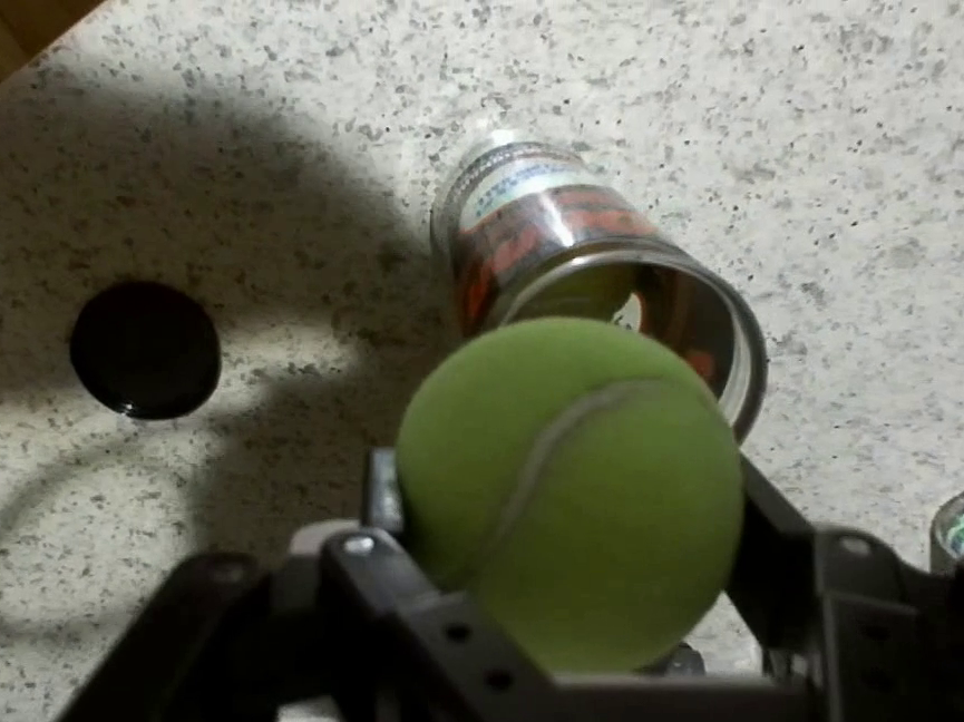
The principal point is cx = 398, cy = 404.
quick one: x, y, z of the green tennis ball from the camera in cm? axes x right, y down, z forward. -> [2.8, 0.9, 13.7]
Estimate where the black circle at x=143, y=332 is relative to the camera in 3D, returning x, y, z in cm with axes x right, y down, z forward. -> [-13.4, -3.7, 42.8]
